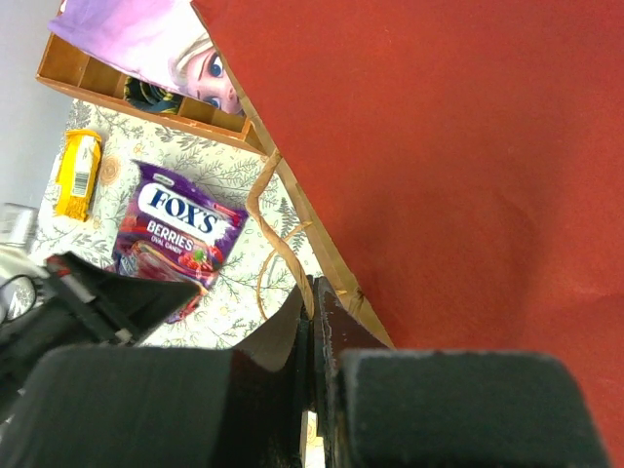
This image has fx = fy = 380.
**If the purple packet near (176, 236) and the yellow packet near (81, 155) were accidentally swapped, on which side of the purple packet near (176, 236) would the yellow packet near (81, 155) then be, left or right?**
Right

**Suppose a robot drags the yellow packet near (81, 155) a little to the right. Relative to the image, is that toward the centre or away from the centre?**
Toward the centre

**Would turning the camera left swing it away from or toward the purple packet near (176, 236)?**
Toward

